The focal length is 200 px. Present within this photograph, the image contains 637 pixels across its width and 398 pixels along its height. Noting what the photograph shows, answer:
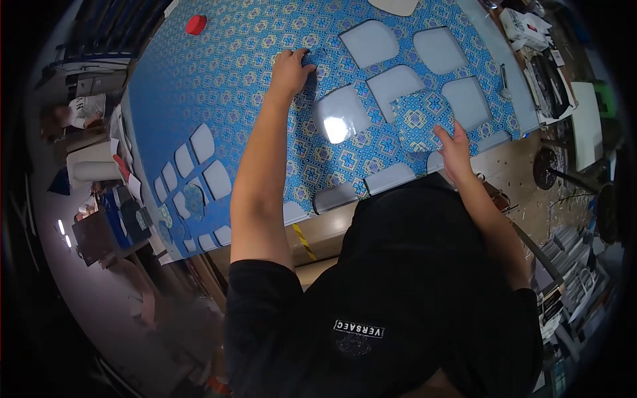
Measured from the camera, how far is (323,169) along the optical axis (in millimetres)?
516

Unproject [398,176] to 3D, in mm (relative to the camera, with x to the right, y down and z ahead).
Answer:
(192, -48, 468)

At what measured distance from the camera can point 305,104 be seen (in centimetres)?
47.3

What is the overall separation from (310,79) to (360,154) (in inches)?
8.98

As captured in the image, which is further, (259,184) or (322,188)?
(322,188)

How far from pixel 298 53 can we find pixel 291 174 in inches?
12.45

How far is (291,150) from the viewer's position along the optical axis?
0.525 metres

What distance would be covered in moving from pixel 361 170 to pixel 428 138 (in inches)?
7.04

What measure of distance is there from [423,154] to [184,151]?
0.813m

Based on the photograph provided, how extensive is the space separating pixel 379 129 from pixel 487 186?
119.0cm

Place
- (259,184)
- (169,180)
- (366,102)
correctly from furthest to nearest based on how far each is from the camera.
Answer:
(169,180) > (366,102) > (259,184)

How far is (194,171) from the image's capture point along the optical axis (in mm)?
673

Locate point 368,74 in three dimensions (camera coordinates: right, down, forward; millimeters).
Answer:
(115, -285, 406)

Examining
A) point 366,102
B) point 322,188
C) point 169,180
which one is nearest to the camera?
point 366,102

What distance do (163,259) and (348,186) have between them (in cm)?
139.7

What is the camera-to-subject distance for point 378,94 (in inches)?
16.76

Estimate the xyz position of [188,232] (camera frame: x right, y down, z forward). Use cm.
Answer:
(-61.4, 16.9, 81.1)

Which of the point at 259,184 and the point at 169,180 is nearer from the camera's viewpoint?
the point at 259,184

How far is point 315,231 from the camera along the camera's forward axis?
1.683 meters

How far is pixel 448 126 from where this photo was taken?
1.179 ft

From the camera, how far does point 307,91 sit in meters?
0.460

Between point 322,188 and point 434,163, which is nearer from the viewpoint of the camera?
point 434,163

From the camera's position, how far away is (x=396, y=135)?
43.3 cm
